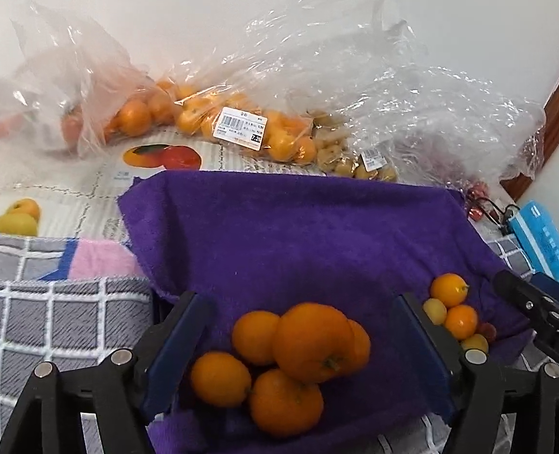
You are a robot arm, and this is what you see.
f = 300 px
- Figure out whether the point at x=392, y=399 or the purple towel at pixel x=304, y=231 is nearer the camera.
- The point at x=392, y=399.
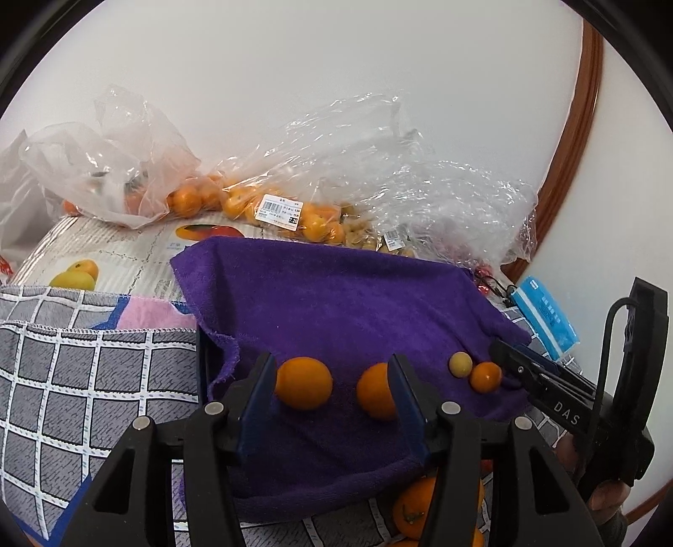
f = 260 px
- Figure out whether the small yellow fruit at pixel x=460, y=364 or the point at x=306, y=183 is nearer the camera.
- The small yellow fruit at pixel x=460, y=364.
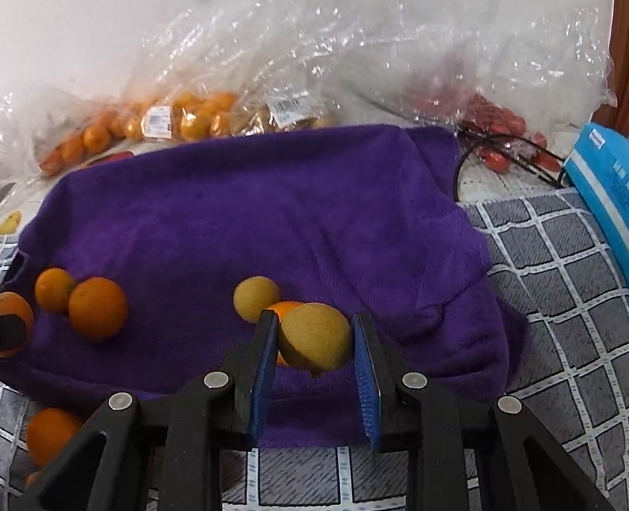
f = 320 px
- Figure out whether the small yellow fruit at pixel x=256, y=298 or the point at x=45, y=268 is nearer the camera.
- The small yellow fruit at pixel x=256, y=298.
